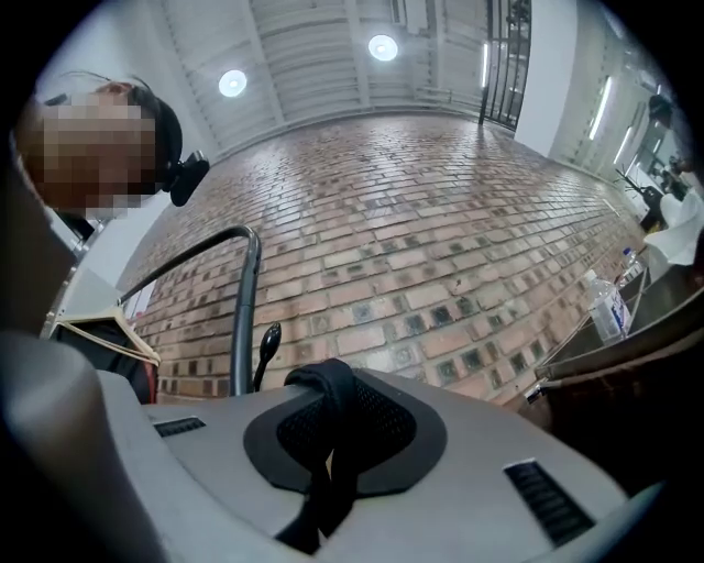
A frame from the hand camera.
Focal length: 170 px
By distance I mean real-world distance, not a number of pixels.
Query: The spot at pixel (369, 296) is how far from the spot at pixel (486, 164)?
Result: They're about 54.3 inches apart.
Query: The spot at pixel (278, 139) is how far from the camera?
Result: It's about 84.5 inches away.
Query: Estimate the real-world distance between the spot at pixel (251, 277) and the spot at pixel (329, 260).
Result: roughly 12.2 inches
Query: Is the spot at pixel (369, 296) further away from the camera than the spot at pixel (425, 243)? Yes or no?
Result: no
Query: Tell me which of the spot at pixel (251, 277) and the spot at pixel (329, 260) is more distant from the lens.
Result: The farther one is the spot at pixel (329, 260).
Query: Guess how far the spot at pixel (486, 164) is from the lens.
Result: It's 34.4 inches away.
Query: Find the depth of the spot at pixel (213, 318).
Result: Around 17.9 inches.
